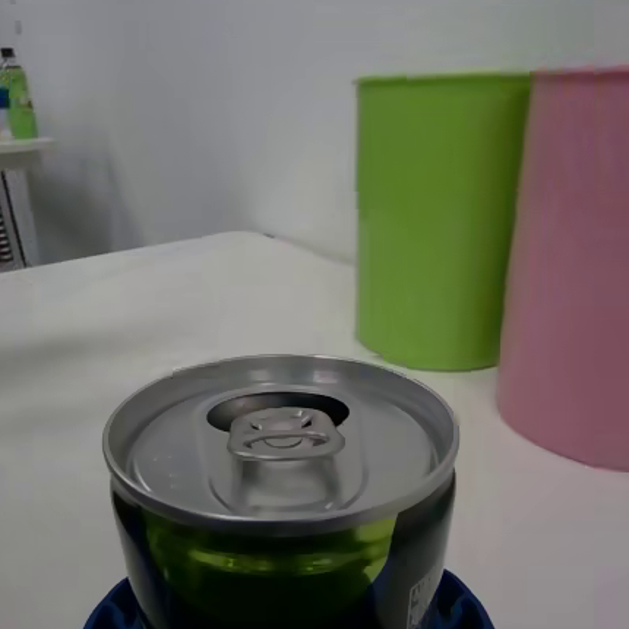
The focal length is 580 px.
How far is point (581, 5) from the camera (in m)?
0.437
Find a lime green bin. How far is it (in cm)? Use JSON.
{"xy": [435, 217], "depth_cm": 42.0}
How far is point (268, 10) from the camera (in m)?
0.760
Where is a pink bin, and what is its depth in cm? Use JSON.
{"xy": [584, 275], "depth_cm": 31.3}
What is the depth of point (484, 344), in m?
0.464
